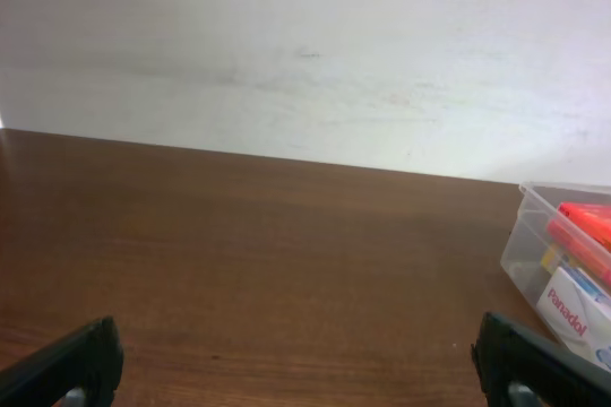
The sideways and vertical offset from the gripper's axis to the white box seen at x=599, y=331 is 23.8 centimeters to the right and 14.8 centimeters down.
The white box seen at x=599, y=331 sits 31.7 centimeters from the gripper's fingertips.
